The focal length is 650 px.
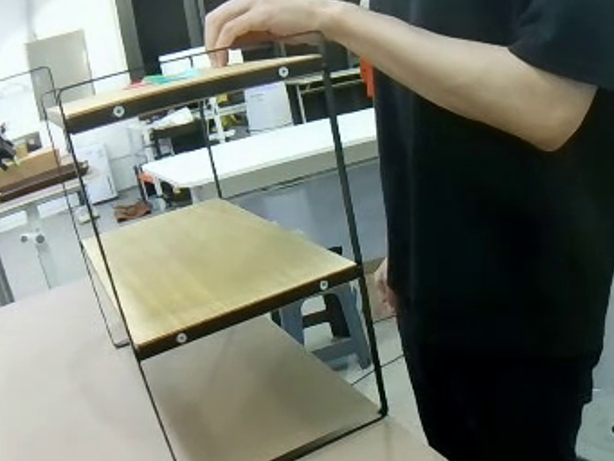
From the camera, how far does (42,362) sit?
34.97 inches

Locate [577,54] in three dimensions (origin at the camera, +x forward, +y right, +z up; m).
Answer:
(0.494, 0.220, 0.151)

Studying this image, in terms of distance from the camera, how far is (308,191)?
433.5 cm

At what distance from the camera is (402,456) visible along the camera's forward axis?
543 mm

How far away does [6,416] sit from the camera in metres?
0.754

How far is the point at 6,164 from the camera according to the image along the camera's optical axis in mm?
2452

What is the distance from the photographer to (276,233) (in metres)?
0.684

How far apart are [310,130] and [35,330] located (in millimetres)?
1636

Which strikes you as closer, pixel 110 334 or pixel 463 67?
pixel 463 67

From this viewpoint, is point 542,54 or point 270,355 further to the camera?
point 270,355

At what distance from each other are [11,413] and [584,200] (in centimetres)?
72.3

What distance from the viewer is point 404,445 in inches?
21.91

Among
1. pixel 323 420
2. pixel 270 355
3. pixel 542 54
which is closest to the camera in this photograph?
pixel 542 54

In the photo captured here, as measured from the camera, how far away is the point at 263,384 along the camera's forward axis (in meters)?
0.716

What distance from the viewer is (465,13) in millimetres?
587

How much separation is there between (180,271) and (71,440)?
0.241 meters

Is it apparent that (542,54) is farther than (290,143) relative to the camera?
No

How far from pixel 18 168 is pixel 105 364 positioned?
1888mm

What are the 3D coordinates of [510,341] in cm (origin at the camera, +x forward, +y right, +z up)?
(67.0, 22.0, -11.8)

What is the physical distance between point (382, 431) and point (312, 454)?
71 millimetres

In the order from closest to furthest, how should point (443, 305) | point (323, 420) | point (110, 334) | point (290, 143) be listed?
point (323, 420) < point (443, 305) < point (110, 334) < point (290, 143)

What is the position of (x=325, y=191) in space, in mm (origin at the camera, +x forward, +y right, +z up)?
(4281, 116, 257)

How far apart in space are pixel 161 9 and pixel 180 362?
238.08 inches
